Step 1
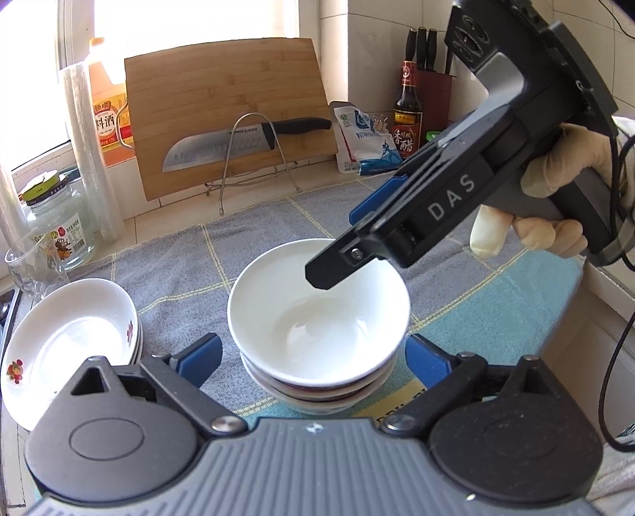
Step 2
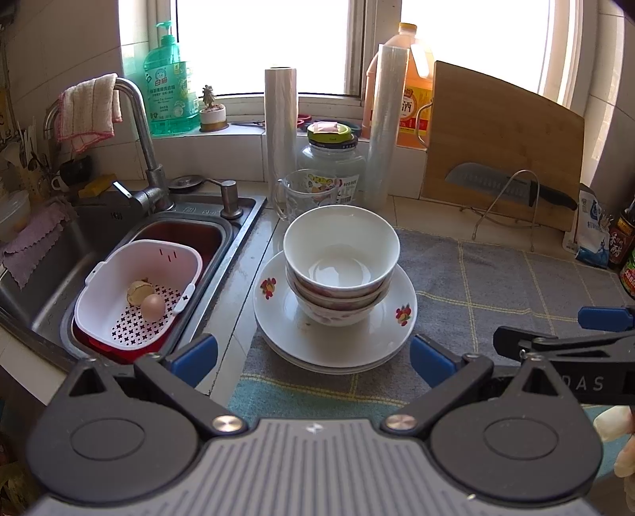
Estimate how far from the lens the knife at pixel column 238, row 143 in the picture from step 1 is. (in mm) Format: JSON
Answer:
{"answer_mm": 441}
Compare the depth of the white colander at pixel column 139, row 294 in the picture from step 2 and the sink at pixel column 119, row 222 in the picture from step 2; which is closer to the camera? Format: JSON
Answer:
{"answer": "white colander"}
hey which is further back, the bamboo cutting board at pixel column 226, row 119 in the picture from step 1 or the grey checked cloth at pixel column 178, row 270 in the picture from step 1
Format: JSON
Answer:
{"answer": "bamboo cutting board"}
